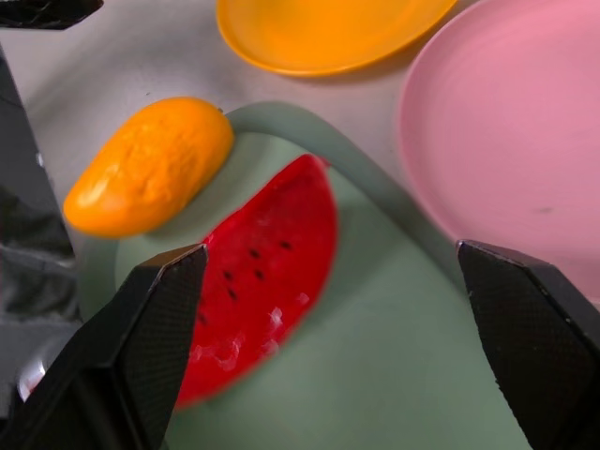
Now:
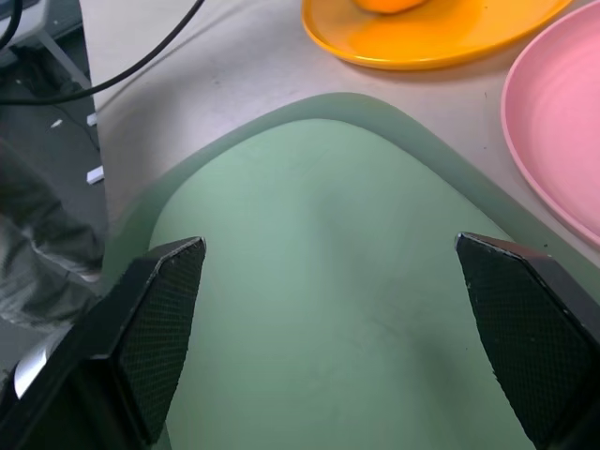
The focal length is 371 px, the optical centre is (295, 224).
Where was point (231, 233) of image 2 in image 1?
hidden
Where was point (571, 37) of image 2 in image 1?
[456, 41]
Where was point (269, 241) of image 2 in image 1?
hidden
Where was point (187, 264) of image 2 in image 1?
on the gripper
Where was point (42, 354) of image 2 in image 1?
[40, 363]
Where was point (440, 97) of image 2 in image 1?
[352, 102]
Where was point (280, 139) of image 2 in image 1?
hidden
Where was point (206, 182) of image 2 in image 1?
hidden
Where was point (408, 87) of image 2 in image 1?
[324, 93]
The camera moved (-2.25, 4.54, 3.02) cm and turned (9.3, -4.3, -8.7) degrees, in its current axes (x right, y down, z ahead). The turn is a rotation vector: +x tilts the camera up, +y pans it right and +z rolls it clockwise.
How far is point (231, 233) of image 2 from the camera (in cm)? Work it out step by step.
In image 1: hidden, so can't triangulate
Depth by eye ~ 21.9 cm
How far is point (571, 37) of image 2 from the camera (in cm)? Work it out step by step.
In image 1: (456, 41)
Lens distortion: small
Corrected for the turn = (456, 41) rotated by (-9.3, 4.3, 8.7) degrees = (501, 133)
Shift in y = 133 - 37 = 96 px
Pixels from centre = 133 - 224 = -91 px
Depth = (focal length * move down - pixels from centre * move ahead) / shift = (371 * 4.54 - (-91) * 3.02) / 96 = (1684.34 - (-274.82)) / 96 = 1959.16 / 96 = 20.4 cm
